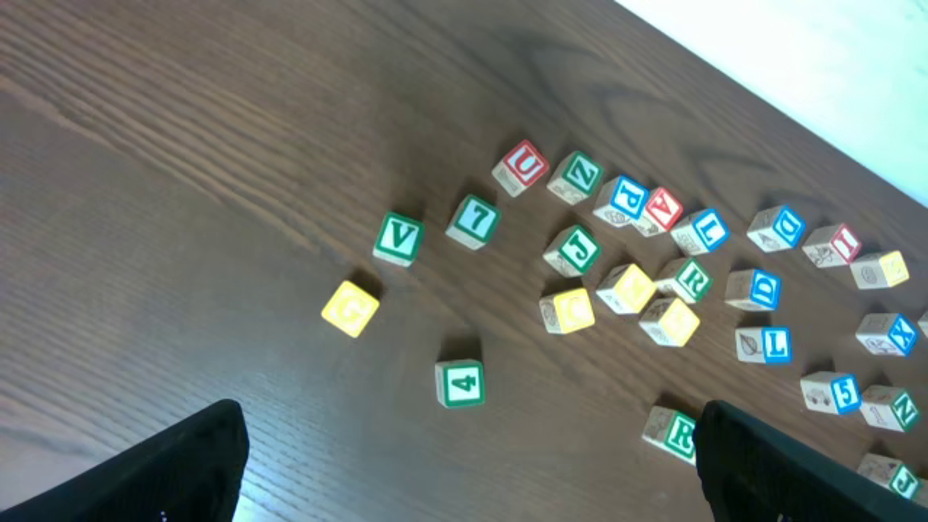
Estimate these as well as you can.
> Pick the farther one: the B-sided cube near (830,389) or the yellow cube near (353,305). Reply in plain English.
Of the pair the B-sided cube near (830,389) and the yellow cube near (353,305), the one farther out is the B-sided cube.
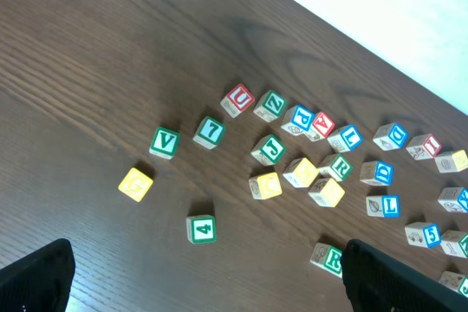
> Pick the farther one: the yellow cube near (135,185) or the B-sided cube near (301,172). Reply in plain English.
Of the pair the yellow cube near (135,185) and the B-sided cube near (301,172), the one farther out is the B-sided cube.
